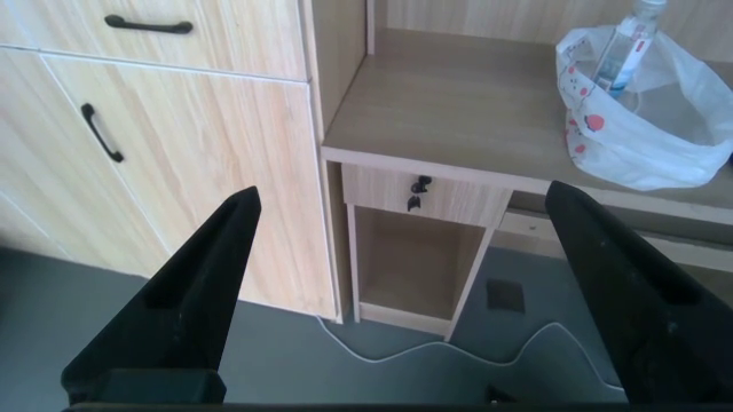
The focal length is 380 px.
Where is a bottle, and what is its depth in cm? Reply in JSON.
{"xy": [632, 38], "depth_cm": 57.8}
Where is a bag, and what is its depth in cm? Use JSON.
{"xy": [649, 139], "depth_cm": 52.0}
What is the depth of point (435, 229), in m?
1.180
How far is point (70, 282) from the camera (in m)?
1.189
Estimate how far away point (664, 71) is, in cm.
65.1
